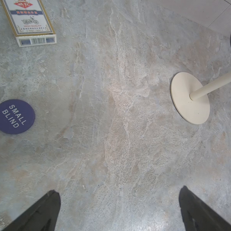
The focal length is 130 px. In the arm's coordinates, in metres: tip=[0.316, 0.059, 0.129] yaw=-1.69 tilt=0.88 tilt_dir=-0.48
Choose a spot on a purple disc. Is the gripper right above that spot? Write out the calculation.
Purple disc: at (13, 116)
Spot straight below the gripper: (90, 181)
Error right in the image ≈ -0.113 m
Error up in the image ≈ 0.081 m
Image right, in the arm's axes = (cos(yaw), sin(yaw)) = (cos(-1.69), sin(-1.69)) = (-0.119, -0.993)
Image up, in the arm's axes = (-sin(yaw), cos(yaw)) = (0.993, -0.119)
Move = error right × image right + error up × image up = -0.113 × (-0.119, -0.993) + 0.081 × (0.993, -0.119) = (0.094, 0.103) m
Target = tip + move = (0.316, 0.059) + (0.094, 0.103) = (0.410, 0.162) m
Distance to move = √(0.094² + 0.103²) = 0.139 m
Lined up (within 0.02 m)? 0.139 ≥ 0.02, so no
